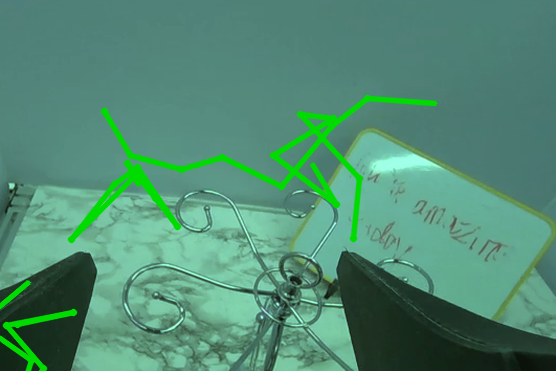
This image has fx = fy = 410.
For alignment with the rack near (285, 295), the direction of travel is right.
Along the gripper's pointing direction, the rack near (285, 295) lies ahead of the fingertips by 7.2 cm.
